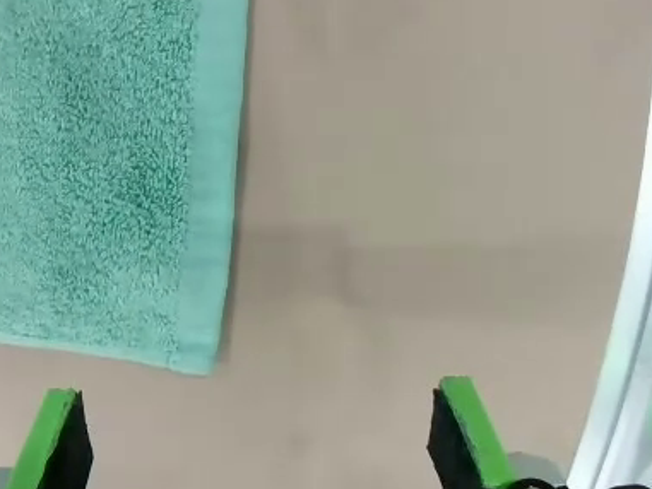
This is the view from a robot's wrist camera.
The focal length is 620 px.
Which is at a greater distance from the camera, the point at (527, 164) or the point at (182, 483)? the point at (182, 483)
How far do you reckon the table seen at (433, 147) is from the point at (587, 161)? 6.1 centimeters
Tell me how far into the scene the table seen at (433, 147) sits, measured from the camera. 21.6 centimeters
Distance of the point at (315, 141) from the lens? 21.3 centimeters
